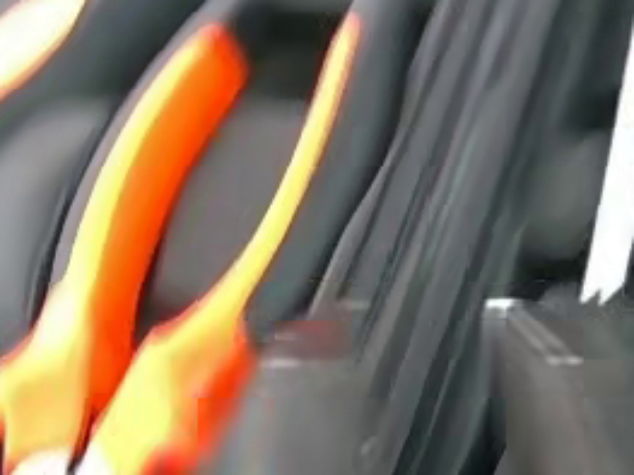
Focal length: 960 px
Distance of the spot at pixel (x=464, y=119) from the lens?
0.149 m
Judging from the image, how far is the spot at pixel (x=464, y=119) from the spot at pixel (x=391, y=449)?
0.056 m
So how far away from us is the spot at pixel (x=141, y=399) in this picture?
0.132 m
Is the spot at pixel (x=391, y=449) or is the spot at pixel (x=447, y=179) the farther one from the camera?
the spot at pixel (x=447, y=179)
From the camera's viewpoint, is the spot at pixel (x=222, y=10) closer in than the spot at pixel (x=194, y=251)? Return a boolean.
false
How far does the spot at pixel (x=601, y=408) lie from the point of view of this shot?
0.082 m
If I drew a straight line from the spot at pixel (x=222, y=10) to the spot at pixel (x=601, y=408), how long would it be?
0.125 m
